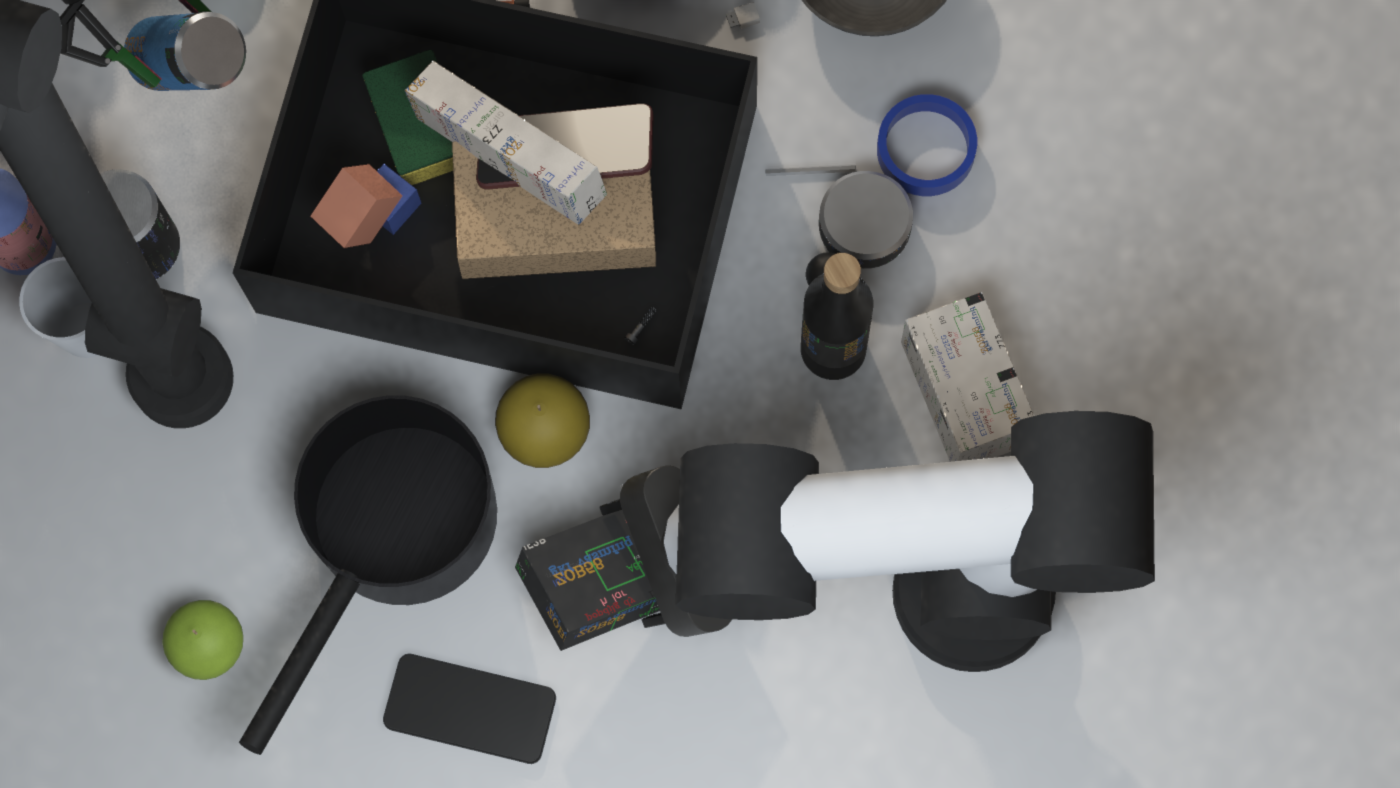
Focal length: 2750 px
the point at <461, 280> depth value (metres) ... 2.52
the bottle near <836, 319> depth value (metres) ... 2.34
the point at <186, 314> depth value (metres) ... 2.31
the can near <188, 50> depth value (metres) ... 2.34
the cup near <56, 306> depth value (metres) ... 2.49
